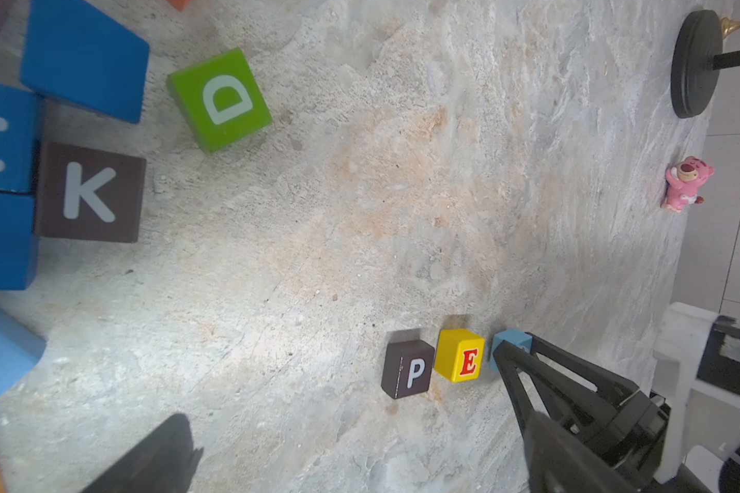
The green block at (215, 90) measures 0.030 m across.
